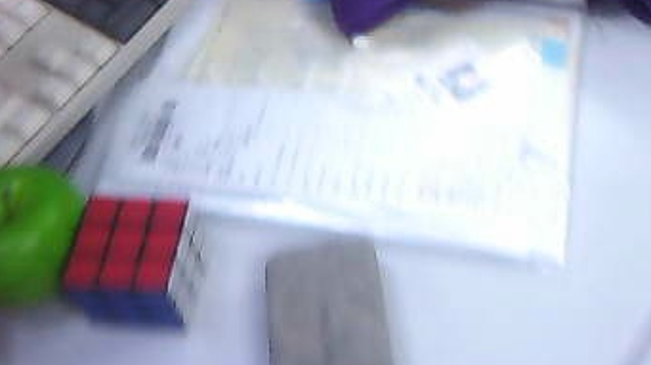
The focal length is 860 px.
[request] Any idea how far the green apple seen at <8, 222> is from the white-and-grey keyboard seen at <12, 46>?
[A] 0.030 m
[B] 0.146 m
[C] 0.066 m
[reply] B
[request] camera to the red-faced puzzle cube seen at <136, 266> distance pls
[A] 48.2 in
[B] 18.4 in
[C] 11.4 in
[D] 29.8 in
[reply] B
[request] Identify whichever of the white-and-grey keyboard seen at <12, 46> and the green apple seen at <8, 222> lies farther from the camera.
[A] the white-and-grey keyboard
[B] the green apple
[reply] A
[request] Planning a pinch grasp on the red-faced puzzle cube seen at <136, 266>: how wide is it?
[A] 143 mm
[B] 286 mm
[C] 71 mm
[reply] C
